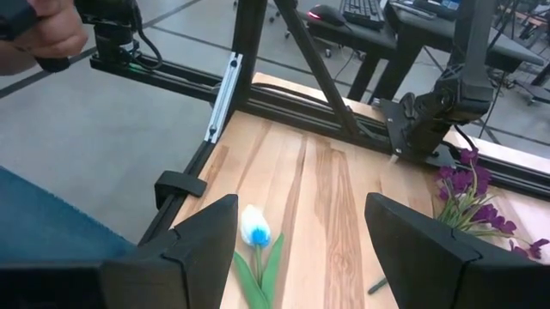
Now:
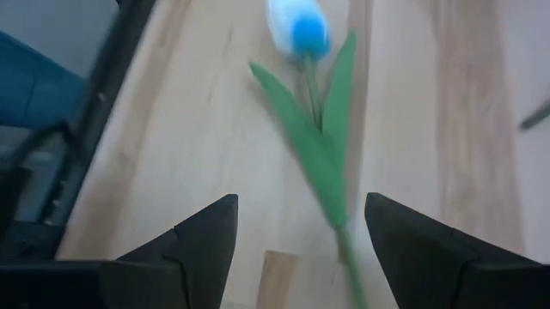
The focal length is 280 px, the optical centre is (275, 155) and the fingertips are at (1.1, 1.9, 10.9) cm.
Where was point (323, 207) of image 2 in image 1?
out of view
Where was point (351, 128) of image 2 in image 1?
[277, 288]
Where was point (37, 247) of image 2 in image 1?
out of view
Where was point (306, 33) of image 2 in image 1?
[258, 236]
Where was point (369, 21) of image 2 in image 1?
[291, 228]
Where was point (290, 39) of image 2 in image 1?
[250, 237]
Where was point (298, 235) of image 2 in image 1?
out of view
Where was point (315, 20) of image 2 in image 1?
[263, 230]
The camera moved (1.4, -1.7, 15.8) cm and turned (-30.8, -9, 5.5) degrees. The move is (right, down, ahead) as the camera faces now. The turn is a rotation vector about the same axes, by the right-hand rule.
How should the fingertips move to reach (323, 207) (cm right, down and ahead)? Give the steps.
Match in image 1: out of view, so can't triangulate
Estimated depth ≈ 14.5 cm
Right of the camera = (x - centre x) · depth / focal length = (323 - 275) · 14.5 / 280 = 2.5 cm
Down from the camera = (y - centre y) · depth / focal length = (207 - 155) · 14.5 / 280 = 2.7 cm
From the fingertips = (right, down, depth) - fingertips = (2.5, 2.7, 14.5) - (1.1, 1.9, 10.9) = (1.4, 0.8, 3.6) cm
If I closed now, would that point be between the fingertips? no
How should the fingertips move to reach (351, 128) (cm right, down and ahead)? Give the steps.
Match in image 1: (277, 288)
Lens distortion: small
Corrected for the turn = (277, 288) rotated by (30.8, 9, -5.5) degrees = (325, 126)
Disparity in x = 325 - 351 = -26 px
Pixels from centre = 325 - 275 = 50 px
Depth = (focal length · move right - pixels from centre · move ahead) / disparity = (280 · 1.4 - 50 · 15.8) / (-26) = (392 - 790) / (-26) = -398 / (-26) = 15.3 cm
Right of the camera = (x - centre x) · depth / focal length = (351 - 275) · 15.3 / 280 = 4.2 cm
Down from the camera = (y - centre y) · depth / focal length = (128 - 155) · 15.3 / 280 = -1.5 cm
From the fingertips = (right, down, depth) - fingertips = (4.2, -1.5, 15.3) - (1.1, 1.9, 10.9) = (3.1, -3.4, 4.4) cm
If I closed now, would that point be between the fingertips? no
